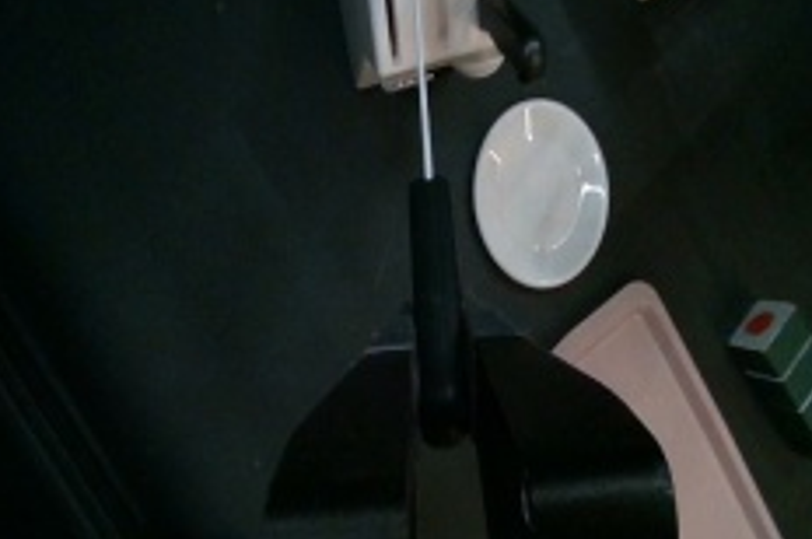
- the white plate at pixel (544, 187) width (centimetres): 9
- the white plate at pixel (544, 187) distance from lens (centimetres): 37
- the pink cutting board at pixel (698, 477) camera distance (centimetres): 39
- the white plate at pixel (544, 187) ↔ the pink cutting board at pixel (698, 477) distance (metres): 0.19
